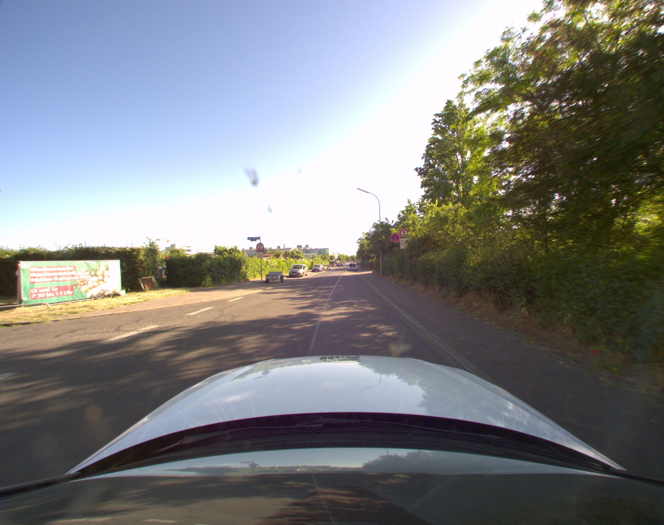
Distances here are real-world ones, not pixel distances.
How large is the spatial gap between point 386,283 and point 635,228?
11888mm

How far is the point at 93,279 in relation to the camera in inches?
473

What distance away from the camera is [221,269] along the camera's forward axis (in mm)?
18745

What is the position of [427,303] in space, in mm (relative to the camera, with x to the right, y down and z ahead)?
(3069, 1414, 8390)

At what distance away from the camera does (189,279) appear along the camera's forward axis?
55.4ft

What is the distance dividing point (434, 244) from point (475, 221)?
6.18m

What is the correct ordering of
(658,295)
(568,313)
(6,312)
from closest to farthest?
(658,295) < (568,313) < (6,312)

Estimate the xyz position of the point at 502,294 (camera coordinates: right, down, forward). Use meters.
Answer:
(4.08, 0.81, 6.13)

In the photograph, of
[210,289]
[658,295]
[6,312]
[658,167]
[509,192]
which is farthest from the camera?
[210,289]

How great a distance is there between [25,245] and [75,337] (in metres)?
15.6

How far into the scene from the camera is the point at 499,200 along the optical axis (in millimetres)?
4870

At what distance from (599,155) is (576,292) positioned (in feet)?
7.11

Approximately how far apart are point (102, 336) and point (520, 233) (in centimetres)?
1059

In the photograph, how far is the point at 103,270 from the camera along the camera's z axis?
40.7 feet

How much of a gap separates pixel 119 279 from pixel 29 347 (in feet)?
31.1

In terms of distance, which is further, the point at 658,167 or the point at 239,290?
the point at 239,290

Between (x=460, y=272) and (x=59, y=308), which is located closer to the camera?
(x=460, y=272)

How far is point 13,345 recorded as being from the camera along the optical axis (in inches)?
209

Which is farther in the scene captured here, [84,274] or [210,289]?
[210,289]

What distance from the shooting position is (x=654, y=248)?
318 centimetres

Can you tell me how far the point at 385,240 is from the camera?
74.5 ft

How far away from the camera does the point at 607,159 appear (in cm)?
279

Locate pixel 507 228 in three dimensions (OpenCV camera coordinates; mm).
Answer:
(4448, -831, 6469)
